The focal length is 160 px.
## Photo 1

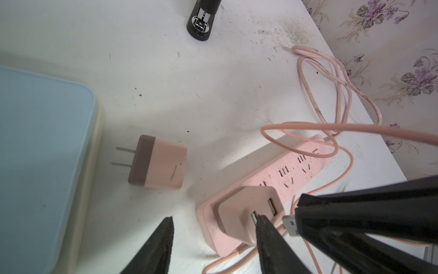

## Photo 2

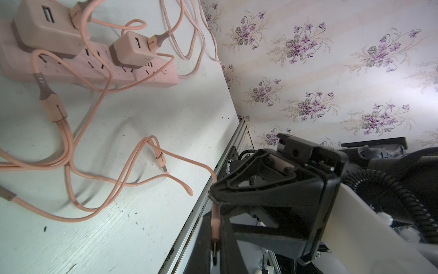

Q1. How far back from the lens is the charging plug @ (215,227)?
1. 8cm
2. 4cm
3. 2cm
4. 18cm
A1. 1

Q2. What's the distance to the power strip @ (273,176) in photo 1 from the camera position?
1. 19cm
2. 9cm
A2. 1

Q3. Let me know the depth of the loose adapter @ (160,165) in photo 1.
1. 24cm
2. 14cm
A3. 2

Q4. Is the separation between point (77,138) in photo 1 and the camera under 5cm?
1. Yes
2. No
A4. 2

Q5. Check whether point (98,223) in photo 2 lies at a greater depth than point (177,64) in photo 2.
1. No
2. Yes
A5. 1

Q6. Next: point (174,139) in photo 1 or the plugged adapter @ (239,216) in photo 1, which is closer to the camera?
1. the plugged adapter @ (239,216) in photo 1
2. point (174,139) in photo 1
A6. 1

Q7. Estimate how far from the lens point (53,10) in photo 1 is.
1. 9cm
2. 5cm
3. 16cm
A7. 3

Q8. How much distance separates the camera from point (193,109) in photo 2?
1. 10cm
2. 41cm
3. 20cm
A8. 2

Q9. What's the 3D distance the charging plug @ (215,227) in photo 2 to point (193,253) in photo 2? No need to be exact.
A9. 2cm

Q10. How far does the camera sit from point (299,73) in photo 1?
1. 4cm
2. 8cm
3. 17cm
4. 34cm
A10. 4

